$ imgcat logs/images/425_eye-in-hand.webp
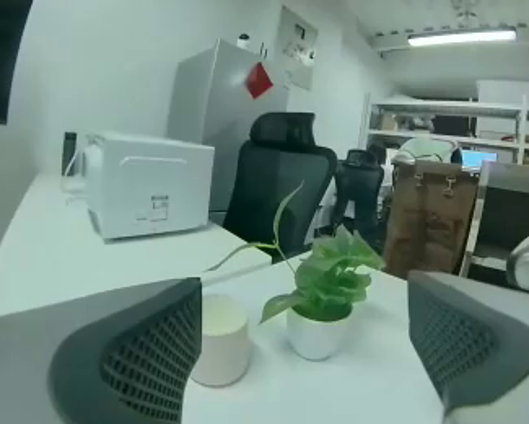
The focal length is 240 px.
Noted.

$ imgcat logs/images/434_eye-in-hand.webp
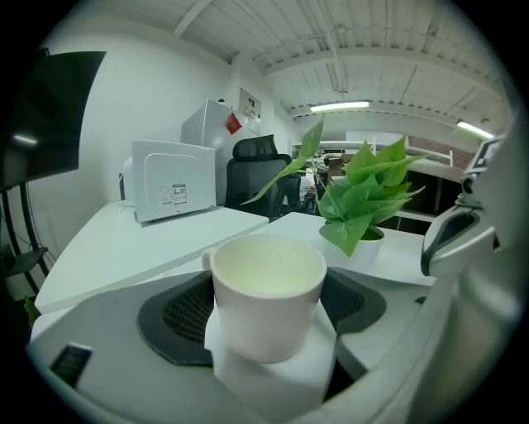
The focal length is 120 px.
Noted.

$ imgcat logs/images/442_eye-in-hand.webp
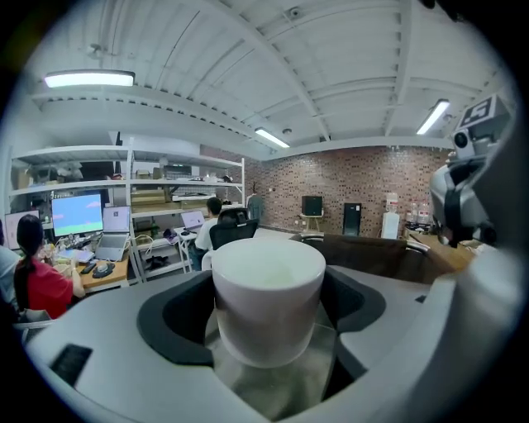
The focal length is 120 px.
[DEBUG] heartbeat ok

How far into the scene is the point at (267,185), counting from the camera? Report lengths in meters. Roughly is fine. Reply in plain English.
Maybe 4.2 m.
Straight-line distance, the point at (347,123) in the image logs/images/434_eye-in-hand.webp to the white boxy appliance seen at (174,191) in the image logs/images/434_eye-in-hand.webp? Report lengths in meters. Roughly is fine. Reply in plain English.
They're about 3.9 m apart.
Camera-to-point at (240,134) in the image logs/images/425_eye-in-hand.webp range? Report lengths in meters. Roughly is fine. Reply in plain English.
Somewhere near 1.2 m.
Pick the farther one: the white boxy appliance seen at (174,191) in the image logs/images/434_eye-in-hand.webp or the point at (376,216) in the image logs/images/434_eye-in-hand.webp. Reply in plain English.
The white boxy appliance seen at (174,191) in the image logs/images/434_eye-in-hand.webp is further away.
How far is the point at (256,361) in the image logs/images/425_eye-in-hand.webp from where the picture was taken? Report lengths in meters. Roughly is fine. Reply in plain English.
About 0.3 m.
